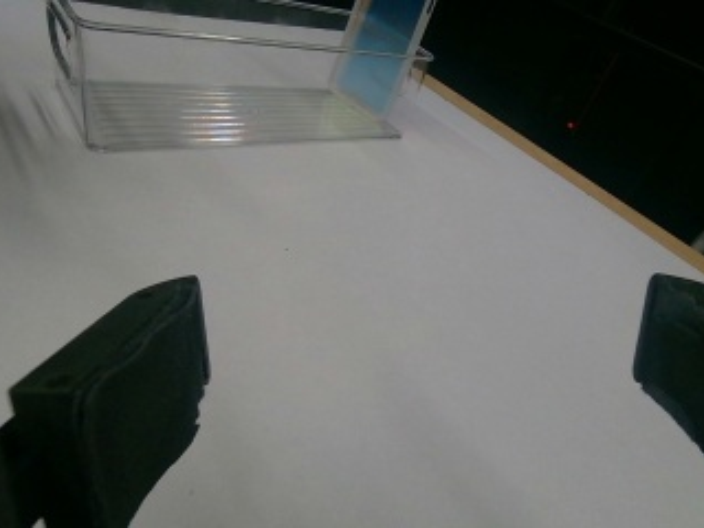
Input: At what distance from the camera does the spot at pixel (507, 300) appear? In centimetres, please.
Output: 28.3
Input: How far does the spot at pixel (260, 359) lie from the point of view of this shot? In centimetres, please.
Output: 20.4
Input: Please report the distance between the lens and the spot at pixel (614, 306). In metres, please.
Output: 0.309
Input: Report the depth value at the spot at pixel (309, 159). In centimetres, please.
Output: 35.0
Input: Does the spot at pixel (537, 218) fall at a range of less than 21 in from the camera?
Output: Yes
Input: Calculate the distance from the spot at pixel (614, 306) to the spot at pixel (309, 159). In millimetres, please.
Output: 235
